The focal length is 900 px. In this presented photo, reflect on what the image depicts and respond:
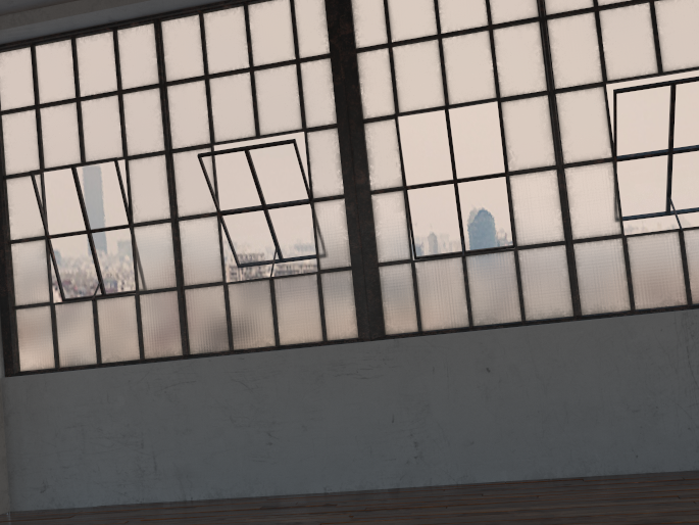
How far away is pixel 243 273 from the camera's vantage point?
1206 centimetres

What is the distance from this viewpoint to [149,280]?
585 cm

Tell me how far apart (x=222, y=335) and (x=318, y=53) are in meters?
1.89

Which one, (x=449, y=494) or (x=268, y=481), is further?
(x=268, y=481)

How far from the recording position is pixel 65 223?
19.6 feet

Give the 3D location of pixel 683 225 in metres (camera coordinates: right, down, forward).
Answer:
(5.19, -0.57, 14.53)

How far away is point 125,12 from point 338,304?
236cm

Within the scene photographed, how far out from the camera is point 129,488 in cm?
568

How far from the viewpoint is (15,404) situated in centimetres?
586

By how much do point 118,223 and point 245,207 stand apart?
876mm

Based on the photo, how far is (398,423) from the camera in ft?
17.8

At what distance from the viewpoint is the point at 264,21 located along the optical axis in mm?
5861

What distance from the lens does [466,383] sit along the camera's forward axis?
5370 millimetres

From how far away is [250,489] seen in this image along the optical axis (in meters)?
5.54

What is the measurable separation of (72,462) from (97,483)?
0.22 meters

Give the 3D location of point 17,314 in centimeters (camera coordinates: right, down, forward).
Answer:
(-225, 35, 600)

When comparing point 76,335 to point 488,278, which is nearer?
point 488,278

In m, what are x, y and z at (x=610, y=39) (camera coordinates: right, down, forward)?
(1.53, -1.30, 5.48)

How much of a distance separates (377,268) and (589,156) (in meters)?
1.40

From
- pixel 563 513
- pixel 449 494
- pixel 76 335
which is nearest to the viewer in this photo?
pixel 563 513

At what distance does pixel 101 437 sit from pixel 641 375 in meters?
3.33

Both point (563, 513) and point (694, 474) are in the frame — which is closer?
point (563, 513)

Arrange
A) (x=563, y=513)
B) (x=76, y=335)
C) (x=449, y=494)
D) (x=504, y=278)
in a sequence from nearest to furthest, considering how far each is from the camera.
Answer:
1. (x=563, y=513)
2. (x=449, y=494)
3. (x=504, y=278)
4. (x=76, y=335)
